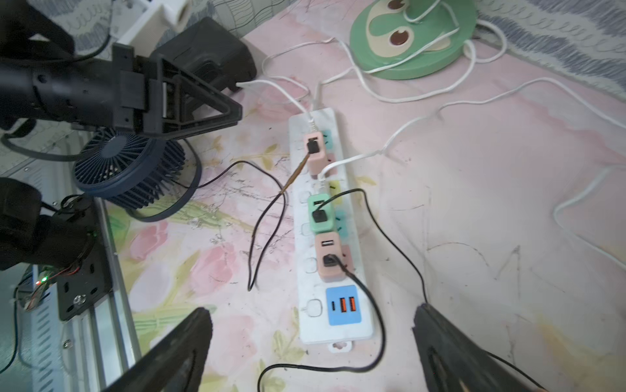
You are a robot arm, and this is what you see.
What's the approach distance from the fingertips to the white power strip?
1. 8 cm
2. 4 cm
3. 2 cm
1.
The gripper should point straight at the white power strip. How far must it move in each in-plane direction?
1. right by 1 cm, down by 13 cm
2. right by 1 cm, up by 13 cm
1.
